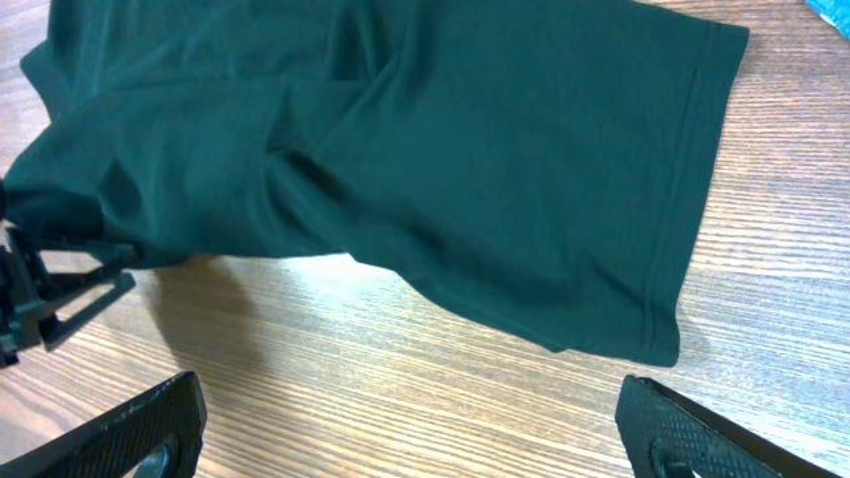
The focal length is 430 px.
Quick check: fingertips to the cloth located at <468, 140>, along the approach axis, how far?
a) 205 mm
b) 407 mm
a)
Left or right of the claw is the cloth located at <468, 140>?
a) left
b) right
b)
